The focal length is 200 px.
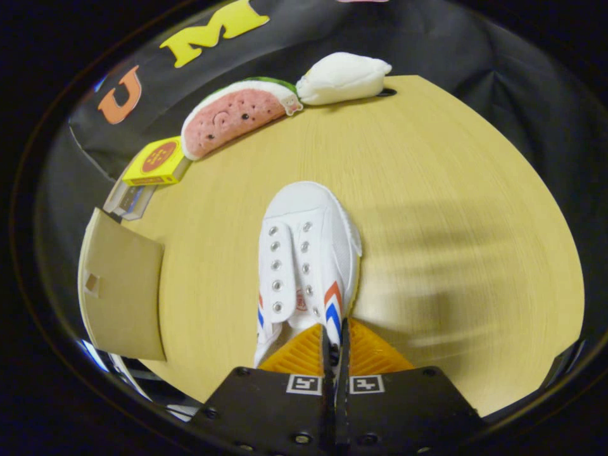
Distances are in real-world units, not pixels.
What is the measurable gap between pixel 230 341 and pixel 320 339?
128 millimetres

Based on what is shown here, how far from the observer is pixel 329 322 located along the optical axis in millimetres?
119

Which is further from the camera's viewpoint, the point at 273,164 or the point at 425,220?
the point at 273,164

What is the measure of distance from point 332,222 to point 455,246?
11.3cm

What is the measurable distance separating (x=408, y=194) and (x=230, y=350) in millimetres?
272

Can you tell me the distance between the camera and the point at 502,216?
5.19 inches

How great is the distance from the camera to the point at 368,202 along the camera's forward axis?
0.205 metres

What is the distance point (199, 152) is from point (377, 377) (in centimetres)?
52.1

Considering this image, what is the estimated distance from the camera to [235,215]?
0.279 meters

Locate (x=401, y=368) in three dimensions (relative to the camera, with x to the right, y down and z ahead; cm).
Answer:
(4.3, 7.9, 6.7)

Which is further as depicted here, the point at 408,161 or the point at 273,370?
the point at 408,161

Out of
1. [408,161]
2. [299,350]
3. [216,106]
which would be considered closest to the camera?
[299,350]

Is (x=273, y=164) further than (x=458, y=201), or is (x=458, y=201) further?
(x=273, y=164)

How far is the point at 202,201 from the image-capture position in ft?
1.110

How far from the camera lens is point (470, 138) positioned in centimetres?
19.3

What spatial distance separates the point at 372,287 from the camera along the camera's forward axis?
15.7 cm

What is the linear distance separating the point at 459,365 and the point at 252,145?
0.472m

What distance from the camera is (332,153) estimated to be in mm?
268

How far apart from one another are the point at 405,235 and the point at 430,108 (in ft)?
0.981

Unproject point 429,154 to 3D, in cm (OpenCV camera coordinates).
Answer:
(15.3, -10.9, 20.7)

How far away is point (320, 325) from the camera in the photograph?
125 mm

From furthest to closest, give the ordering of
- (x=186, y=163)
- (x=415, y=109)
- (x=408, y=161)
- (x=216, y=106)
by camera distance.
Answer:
(x=186, y=163)
(x=216, y=106)
(x=415, y=109)
(x=408, y=161)

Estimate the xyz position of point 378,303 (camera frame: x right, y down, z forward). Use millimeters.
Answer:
(58, 71, 147)
